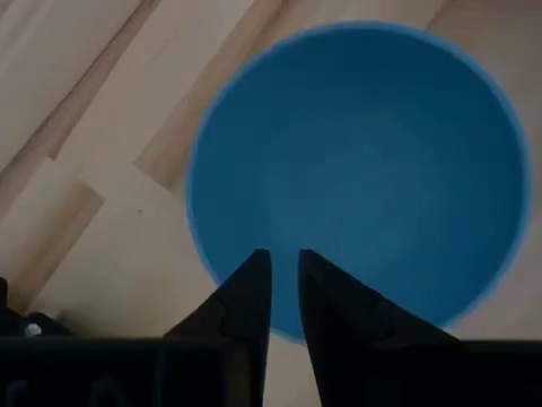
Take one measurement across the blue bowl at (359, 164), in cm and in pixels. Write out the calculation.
True size ~ 15.1 cm
Opposite edges: (187, 194), (527, 162)
Size in pixels = sqrt((527 - 187)**2 + (194 - 162)**2) = 342 px
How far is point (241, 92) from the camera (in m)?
0.173
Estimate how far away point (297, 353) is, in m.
0.256
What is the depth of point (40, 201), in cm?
22.9
